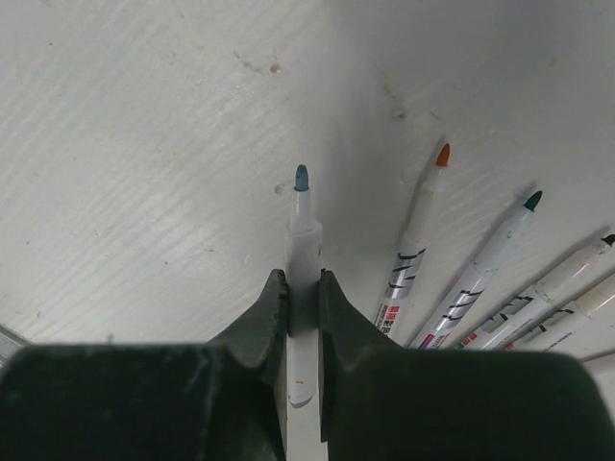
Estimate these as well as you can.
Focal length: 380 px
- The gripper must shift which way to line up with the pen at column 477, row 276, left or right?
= right
